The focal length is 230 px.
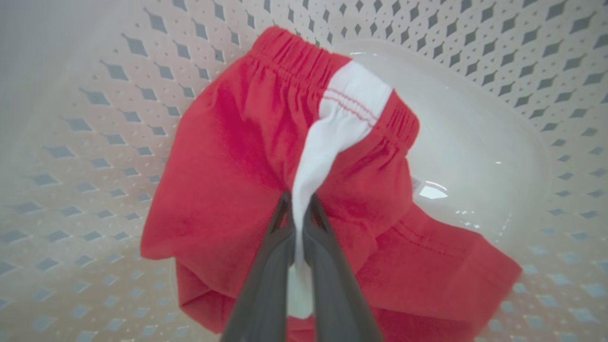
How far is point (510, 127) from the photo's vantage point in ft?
0.440

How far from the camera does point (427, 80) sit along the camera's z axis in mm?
150

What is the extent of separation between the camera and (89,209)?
0.350 feet

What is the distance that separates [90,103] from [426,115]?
0.609ft

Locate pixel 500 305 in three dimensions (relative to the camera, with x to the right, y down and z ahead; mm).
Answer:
(107, 75, 119)

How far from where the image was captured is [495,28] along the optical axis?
0.345 feet

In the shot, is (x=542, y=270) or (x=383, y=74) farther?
(x=383, y=74)

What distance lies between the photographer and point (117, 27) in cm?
7.9

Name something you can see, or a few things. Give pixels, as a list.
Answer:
- red shorts (228,166)

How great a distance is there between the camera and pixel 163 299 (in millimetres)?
150

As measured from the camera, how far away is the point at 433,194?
0.160 metres

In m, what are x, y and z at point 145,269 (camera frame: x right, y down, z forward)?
(-0.101, 0.066, 0.146)

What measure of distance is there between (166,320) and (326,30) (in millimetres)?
213

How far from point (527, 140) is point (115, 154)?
8.62 inches

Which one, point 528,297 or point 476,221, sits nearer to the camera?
point 528,297

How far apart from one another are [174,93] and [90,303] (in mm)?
117

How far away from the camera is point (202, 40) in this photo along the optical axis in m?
0.105

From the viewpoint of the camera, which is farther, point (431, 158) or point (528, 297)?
point (431, 158)
